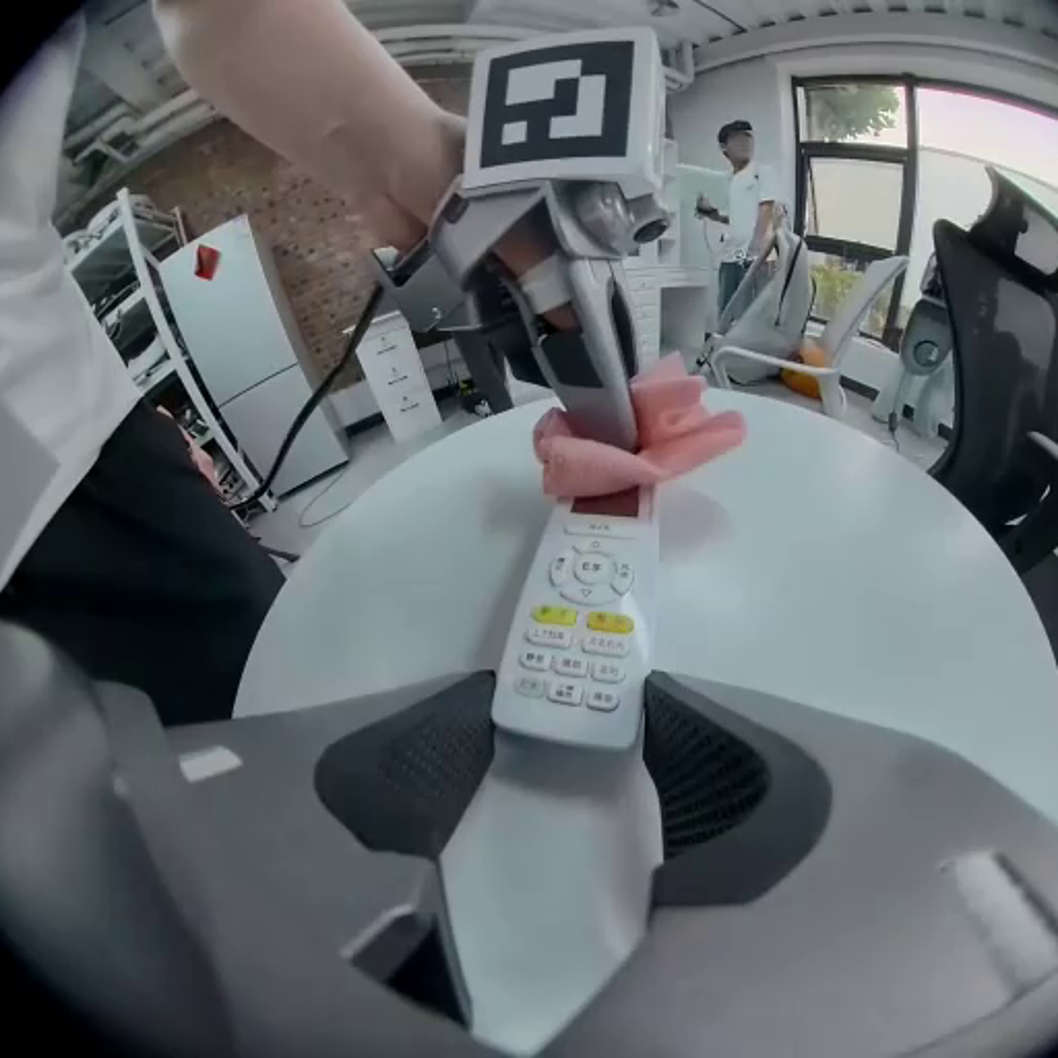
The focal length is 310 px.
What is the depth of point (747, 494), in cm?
18.8
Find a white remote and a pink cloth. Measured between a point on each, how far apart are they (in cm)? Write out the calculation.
White remote: pixel (573, 666), depth ≈ 9.5 cm
Pink cloth: pixel (680, 434), depth ≈ 15.6 cm
Gap in the image plane ≈ 10.9 cm
Depth gap = 15.6 − 9.5 = 6.1 cm
Straight-line distance = √(gap in the image plane² + depth gap²) = √(10.9² + 6.1²) = 12.5 cm
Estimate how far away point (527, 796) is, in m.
0.085
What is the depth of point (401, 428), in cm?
166.0
